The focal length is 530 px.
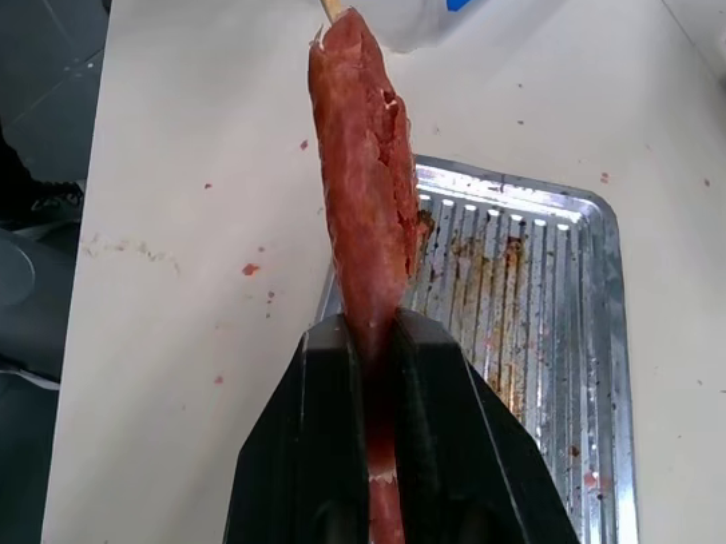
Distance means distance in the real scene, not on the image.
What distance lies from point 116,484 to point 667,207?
13.10 inches

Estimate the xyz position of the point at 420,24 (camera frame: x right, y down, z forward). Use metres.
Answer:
(0.041, -0.179, 0.387)

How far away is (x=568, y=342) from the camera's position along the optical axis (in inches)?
10.11

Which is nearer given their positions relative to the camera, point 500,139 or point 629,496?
point 629,496

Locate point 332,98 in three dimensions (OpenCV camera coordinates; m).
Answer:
(-0.006, -0.033, 0.101)

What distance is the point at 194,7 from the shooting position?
376 millimetres

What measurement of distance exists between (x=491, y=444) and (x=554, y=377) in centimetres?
20.0

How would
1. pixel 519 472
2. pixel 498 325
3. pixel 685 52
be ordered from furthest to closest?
pixel 685 52, pixel 498 325, pixel 519 472

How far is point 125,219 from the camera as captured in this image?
283mm

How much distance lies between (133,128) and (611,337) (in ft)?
0.951

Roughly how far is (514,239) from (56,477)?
0.800 ft

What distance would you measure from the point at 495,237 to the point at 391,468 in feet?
0.690

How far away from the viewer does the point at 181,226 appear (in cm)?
28.5

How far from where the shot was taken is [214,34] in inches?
14.34

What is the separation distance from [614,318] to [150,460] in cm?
22.6

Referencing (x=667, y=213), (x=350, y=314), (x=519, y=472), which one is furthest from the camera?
(x=667, y=213)

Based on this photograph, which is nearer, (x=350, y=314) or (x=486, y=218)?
(x=350, y=314)

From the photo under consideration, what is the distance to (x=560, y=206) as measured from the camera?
0.970 feet

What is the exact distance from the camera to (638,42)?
0.403 metres

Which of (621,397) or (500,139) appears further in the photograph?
(500,139)

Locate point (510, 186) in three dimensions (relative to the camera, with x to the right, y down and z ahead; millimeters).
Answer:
(80, -47, 294)

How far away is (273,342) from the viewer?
0.845 feet

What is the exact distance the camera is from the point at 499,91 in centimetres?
36.2
